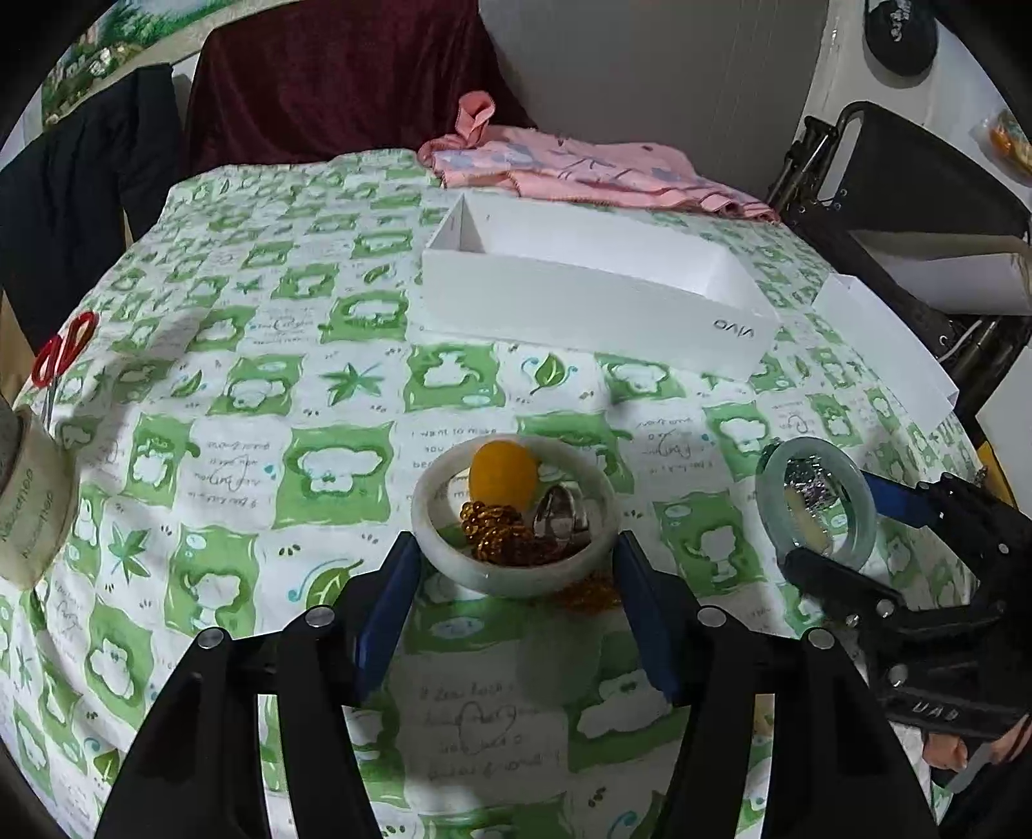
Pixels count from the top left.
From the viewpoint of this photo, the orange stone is 123 millimetres away.
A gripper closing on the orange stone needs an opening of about 23 millimetres.
